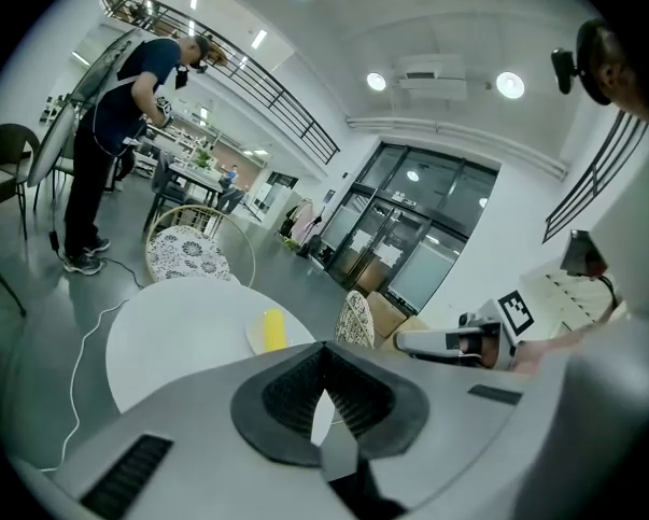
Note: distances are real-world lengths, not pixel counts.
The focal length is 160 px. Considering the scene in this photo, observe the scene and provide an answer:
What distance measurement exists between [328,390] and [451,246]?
13.309ft

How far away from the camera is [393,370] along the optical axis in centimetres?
6.3

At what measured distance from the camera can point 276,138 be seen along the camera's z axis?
381.1cm

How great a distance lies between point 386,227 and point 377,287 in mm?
1566

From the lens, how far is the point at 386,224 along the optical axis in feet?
13.274

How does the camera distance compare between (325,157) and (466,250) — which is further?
(325,157)

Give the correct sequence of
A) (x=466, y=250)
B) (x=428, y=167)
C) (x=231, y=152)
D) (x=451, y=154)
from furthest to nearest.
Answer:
1. (x=231, y=152)
2. (x=428, y=167)
3. (x=451, y=154)
4. (x=466, y=250)

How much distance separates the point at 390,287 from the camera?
357.5 cm

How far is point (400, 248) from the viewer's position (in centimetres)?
369.0

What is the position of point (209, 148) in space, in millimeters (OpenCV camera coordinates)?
(-2797, -2768, 3016)

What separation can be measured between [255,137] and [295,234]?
134.35 inches

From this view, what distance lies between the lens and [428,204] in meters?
3.511

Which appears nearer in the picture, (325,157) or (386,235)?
(386,235)

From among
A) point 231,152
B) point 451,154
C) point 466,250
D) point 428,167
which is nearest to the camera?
point 466,250

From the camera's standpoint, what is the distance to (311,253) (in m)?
4.755

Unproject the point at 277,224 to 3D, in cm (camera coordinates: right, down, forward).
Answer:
(-158.5, -119.9, 527.0)

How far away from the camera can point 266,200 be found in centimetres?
587.4

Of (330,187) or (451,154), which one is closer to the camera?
(451,154)

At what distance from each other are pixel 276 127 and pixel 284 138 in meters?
0.396

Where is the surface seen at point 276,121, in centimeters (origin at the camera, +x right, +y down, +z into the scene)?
(-125.3, -367.8, 344.0)

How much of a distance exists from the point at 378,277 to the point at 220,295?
12.376 feet

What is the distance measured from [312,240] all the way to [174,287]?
170.75 inches

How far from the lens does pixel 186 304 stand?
0.303 m
